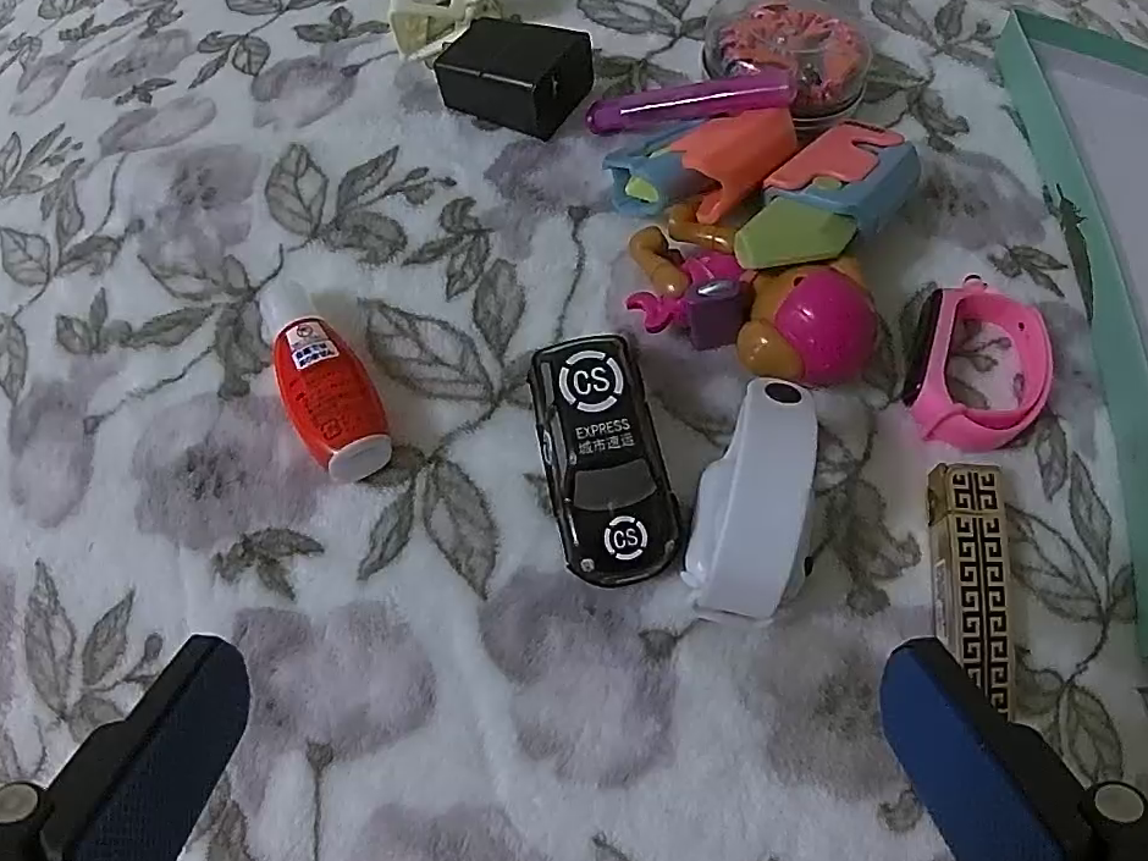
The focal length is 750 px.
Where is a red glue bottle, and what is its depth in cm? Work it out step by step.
Pixel: (329, 397)
Edge pixels: (281, 398), (359, 360)
Apparent size = sqrt((359 - 281)^2 + (398 - 360)^2) = 87 px
Actual size: about 2.7 cm
Depth = focal length * actual size / apparent size = 750 * 2.7 / 87 = 23.3 cm
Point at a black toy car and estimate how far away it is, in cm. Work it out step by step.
Pixel: (613, 502)
Edge pixels: (572, 340), (635, 582)
Apparent size = sqrt((635 - 572)^2 + (582 - 340)^2) = 250 px
Actual size: about 6.9 cm
Depth = focal length * actual size / apparent size = 750 * 6.9 / 250 = 20.7 cm
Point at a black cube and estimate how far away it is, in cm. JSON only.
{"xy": [504, 71], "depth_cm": 26.0}
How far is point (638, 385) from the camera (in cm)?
20.7
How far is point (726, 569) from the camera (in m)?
0.17
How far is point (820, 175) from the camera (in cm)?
22.7
